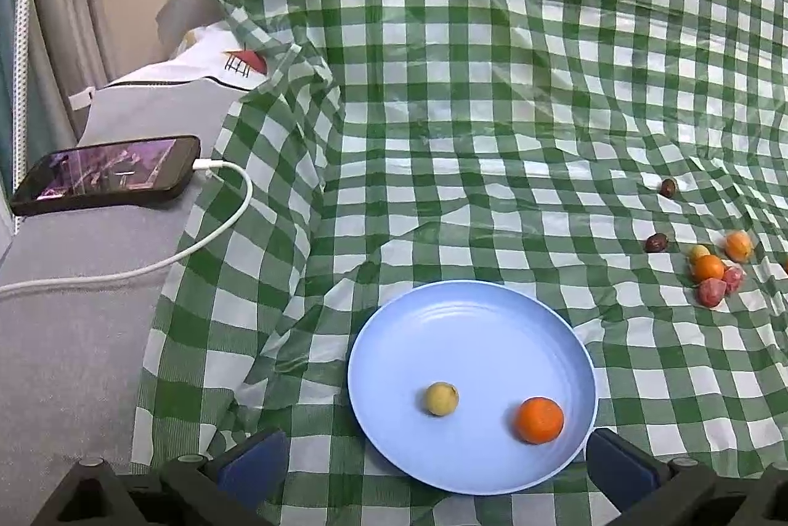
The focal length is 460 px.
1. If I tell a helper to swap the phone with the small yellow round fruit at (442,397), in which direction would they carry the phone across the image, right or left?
Right.
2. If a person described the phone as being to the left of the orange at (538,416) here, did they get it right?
Yes.
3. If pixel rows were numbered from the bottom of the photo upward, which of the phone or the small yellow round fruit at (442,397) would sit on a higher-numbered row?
The phone.
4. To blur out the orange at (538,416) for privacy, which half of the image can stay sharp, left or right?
Left.
